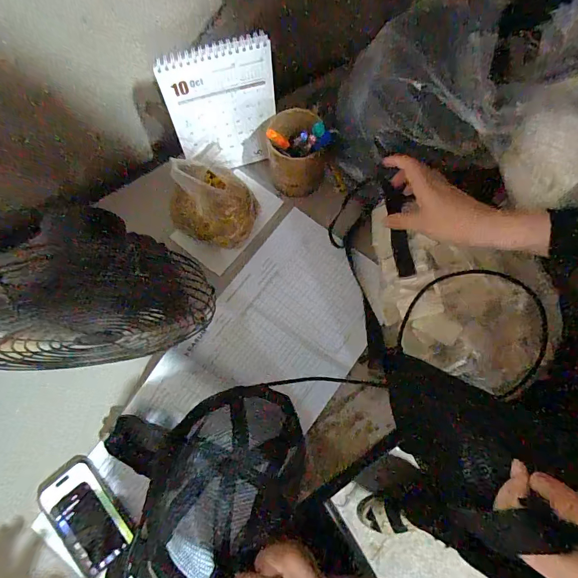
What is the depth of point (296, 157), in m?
0.511
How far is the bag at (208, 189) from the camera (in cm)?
53.1
